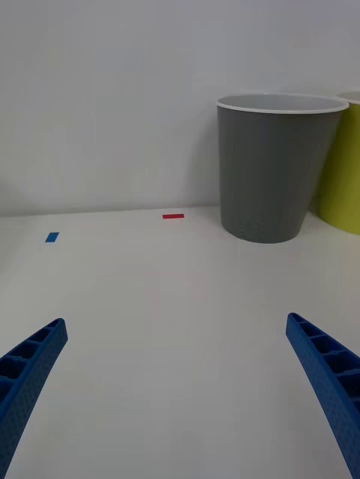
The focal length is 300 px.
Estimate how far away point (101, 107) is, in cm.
55.6
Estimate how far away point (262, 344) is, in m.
0.345
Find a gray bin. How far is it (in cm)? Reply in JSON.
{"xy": [274, 173], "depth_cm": 46.0}
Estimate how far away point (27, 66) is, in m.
0.509
